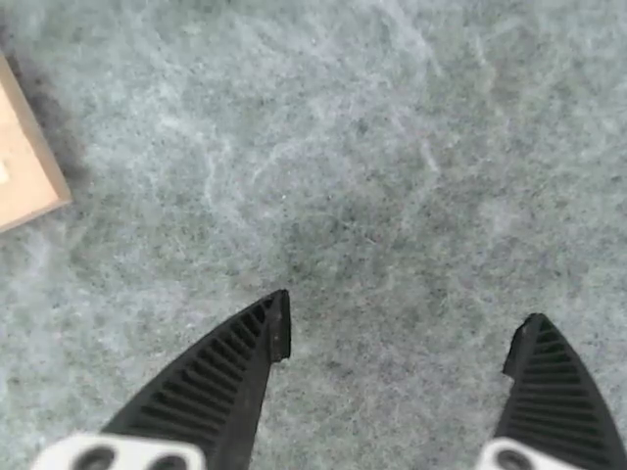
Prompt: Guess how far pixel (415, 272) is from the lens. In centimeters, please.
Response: 14.0

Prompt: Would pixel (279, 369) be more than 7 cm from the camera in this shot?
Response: Yes.

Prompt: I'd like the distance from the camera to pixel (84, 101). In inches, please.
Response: 5.2

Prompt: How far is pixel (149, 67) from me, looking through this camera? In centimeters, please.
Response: 13.0

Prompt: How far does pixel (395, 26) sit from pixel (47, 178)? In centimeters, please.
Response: 10.8

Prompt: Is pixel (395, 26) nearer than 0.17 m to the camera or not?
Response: Yes.

